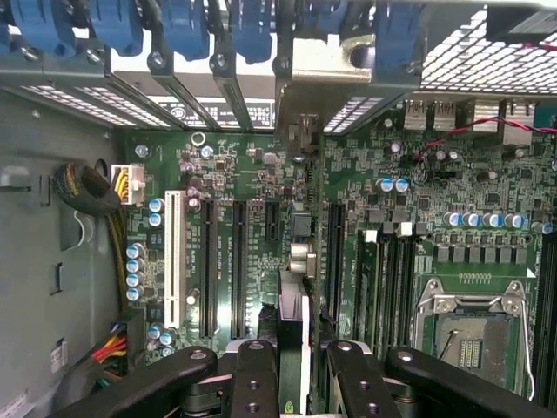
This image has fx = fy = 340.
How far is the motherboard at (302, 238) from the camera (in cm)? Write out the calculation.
Actual size ≈ 27.2 cm
Edges: (129, 223), (540, 259)
Size in pixels = √((540 − 129)² + (259 − 223)²) = 413 px
Distance = focal length × actual size ÷ size in pixels = 340 × 27.2 ÷ 413 = 22.4 cm
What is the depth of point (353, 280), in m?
0.23
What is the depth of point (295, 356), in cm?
12.5
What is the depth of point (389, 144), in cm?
21.9
